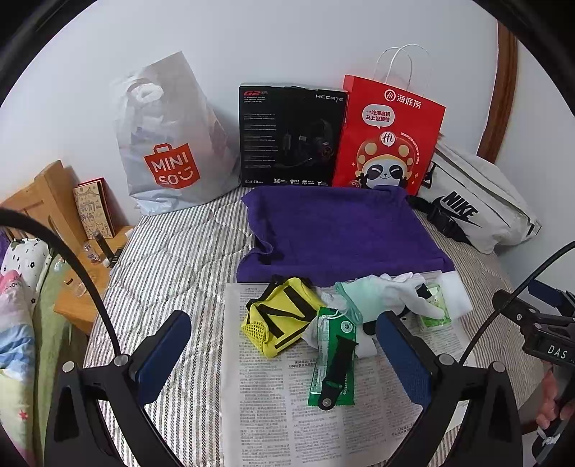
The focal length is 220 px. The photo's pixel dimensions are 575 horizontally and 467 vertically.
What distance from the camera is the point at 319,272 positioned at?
299 millimetres

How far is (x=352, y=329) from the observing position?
0.853ft

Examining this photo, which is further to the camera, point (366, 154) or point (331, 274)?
point (366, 154)

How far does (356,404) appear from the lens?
7.89 inches

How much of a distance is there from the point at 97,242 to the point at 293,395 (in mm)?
632

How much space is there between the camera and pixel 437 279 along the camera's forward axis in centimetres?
32.5

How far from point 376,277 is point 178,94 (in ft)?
1.317

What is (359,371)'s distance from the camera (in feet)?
0.757

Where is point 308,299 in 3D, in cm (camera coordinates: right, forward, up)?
(3.0, 27.1, -6.3)

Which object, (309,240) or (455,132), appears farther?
(455,132)

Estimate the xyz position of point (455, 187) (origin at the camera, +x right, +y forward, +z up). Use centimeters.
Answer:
(40.3, 39.0, 14.6)

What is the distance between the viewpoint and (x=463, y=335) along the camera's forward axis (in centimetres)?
25.2

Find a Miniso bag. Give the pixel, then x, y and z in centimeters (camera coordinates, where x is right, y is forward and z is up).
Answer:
[168,151], at (-18.9, 30.0, 16.0)

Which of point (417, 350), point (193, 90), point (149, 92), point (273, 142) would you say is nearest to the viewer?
point (417, 350)

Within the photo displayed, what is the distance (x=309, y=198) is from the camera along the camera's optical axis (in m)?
0.438

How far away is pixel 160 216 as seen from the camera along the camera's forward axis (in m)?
0.414

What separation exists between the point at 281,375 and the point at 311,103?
0.446m

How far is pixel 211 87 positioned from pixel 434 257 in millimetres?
565

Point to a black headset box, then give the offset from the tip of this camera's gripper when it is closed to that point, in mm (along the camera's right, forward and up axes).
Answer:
(290,135), offset (12, 272, 263)
